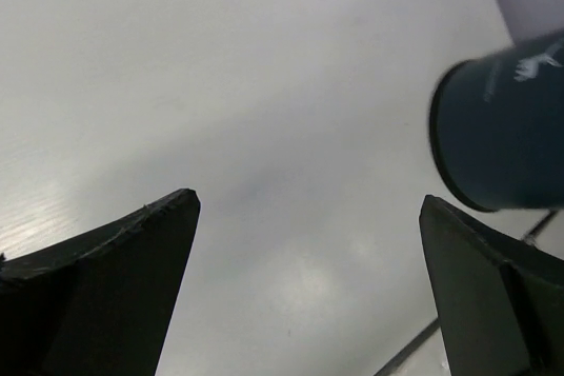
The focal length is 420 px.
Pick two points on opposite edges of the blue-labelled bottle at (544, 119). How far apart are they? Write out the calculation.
Physical size ≈ 20.0 cm
Edges: (544, 35), (546, 207)
Size in the image = √((546 - 544)² + (207 - 35)²) = 172 px
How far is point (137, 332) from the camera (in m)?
0.104
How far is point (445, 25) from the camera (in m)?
0.603
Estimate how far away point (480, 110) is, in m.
0.501
